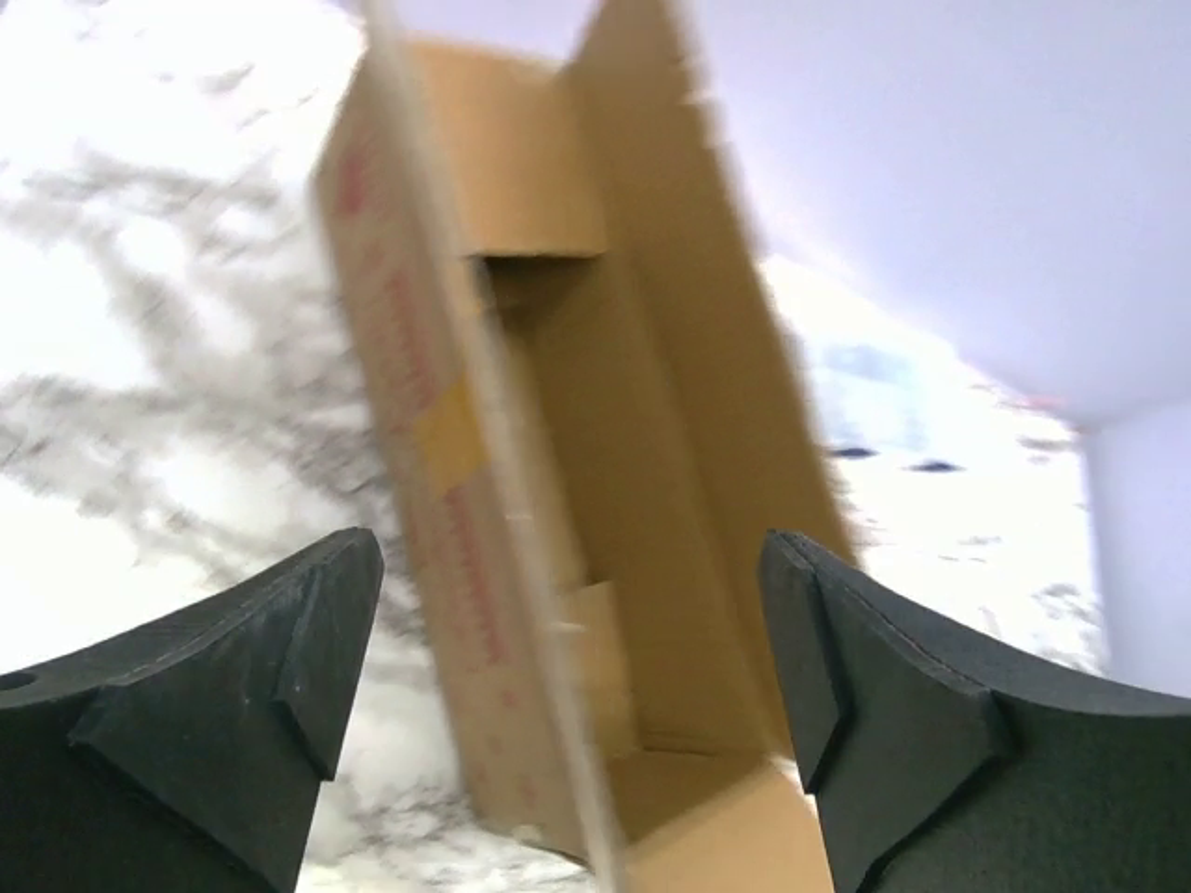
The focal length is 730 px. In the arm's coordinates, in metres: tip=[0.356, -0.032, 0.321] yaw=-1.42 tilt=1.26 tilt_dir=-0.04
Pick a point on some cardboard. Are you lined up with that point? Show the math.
Cardboard: at (598, 441)
Going straight down, the gripper lands at: (304, 648)
Error right in the picture ≈ 0.147 m
Error up in the picture ≈ 0.127 m
Picture right, in the arm's axes = (cos(yaw), sin(yaw)) = (cos(-1.42), sin(-1.42)) = (0.150, -0.989)
Picture up, in the arm's axes = (-sin(yaw), cos(yaw)) = (0.989, 0.150)
Move = error right · picture right + error up · picture up = 0.147 · (0.150, -0.989) + 0.127 · (0.989, 0.150) = (0.148, -0.126) m
New position = tip + move = (0.356, -0.032) + (0.148, -0.126) = (0.504, -0.158) m
Length of the move = √(0.148² + (-0.126)²) = 0.194 m
Lined up (within 0.02 m)? 0.194 ≥ 0.02, so no
